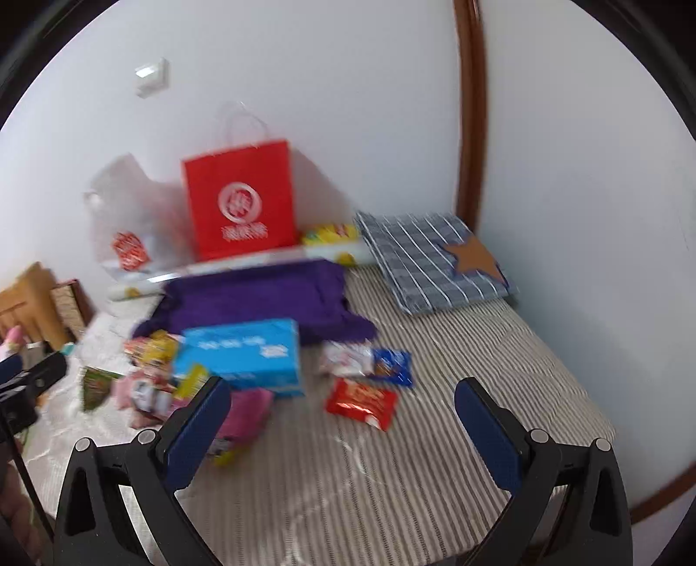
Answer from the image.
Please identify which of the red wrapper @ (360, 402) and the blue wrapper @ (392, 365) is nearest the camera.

the red wrapper

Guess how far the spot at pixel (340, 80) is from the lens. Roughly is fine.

46 cm

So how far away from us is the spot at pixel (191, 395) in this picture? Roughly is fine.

22 cm

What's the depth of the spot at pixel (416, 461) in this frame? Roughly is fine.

23 cm

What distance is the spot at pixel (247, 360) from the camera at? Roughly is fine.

27 cm

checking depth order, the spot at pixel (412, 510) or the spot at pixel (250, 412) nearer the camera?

the spot at pixel (412, 510)

